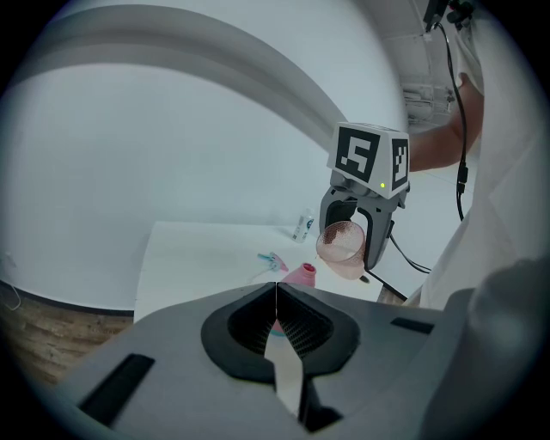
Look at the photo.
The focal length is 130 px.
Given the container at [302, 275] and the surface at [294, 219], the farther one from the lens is the surface at [294, 219].
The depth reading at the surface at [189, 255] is 32.0cm.
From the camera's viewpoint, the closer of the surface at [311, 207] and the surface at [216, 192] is the surface at [216, 192].
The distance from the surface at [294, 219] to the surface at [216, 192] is 54.1cm.
